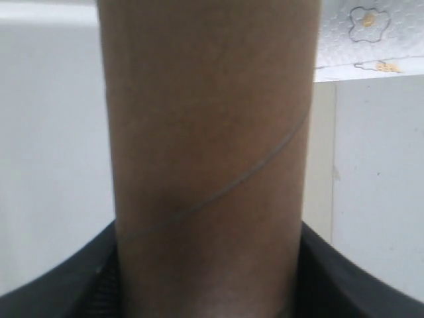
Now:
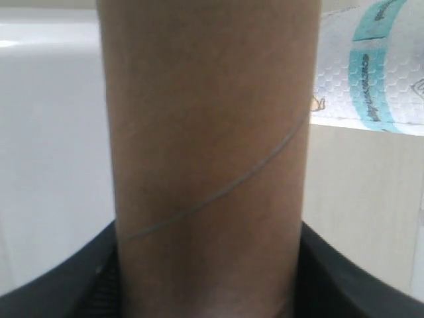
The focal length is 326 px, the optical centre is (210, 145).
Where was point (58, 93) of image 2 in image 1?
[28, 52]
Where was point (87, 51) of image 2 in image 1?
[48, 23]
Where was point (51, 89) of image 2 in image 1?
[22, 49]
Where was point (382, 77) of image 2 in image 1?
hidden
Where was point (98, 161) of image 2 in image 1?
[58, 104]
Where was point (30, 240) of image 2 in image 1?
[10, 156]
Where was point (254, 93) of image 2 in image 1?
moved
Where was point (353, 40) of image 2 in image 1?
hidden
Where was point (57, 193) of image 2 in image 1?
[29, 124]
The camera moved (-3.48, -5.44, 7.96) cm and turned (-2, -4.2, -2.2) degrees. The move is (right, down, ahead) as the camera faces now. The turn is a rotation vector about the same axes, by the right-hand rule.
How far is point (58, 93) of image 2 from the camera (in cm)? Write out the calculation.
Same point in image 1: (28, 52)
Lens distortion: small
Without the rotation = (28, 52) rotated by (2, 4.2, 2.2) degrees = (60, 37)
Parallax in y = 37 - 93 = -56 px
Pixels from centre = 37 - 145 = -108 px
Depth = (focal length * move down - pixels from centre * move ahead) / parallax = (326 * (-5.44) - (-108) * 7.96) / (-56) = (-1773.44 - (-859.68)) / (-56) = -913.76 / (-56) = 16.3 cm
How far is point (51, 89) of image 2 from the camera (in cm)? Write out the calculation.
Same point in image 1: (22, 49)
Lens distortion: small
Without the rotation = (22, 49) rotated by (2, 4.2, 2.2) degrees = (55, 34)
Parallax in y = 34 - 89 = -55 px
Pixels from centre = 34 - 145 = -111 px
Depth = (focal length * move down - pixels from centre * move ahead) / parallax = (326 * (-5.44) - (-111) * 7.96) / (-55) = (-1773.44 - (-883.56)) / (-55) = -889.88 / (-55) = 16.2 cm
